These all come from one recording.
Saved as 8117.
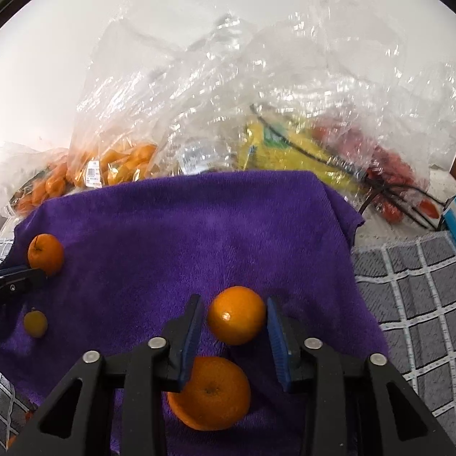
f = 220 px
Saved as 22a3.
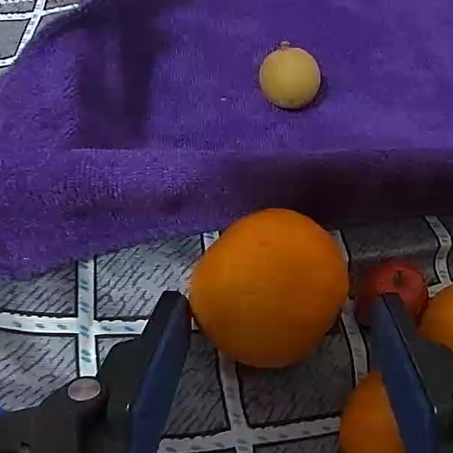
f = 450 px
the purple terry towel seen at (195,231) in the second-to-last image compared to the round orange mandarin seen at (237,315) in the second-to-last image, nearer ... The round orange mandarin.
